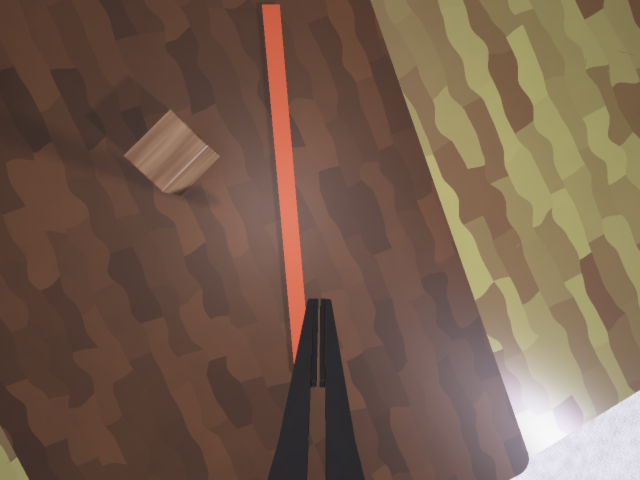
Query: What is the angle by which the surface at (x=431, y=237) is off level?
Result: 0°
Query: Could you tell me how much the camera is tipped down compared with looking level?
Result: 84°
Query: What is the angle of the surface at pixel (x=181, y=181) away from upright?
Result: 0°
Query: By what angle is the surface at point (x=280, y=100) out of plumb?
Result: 90°
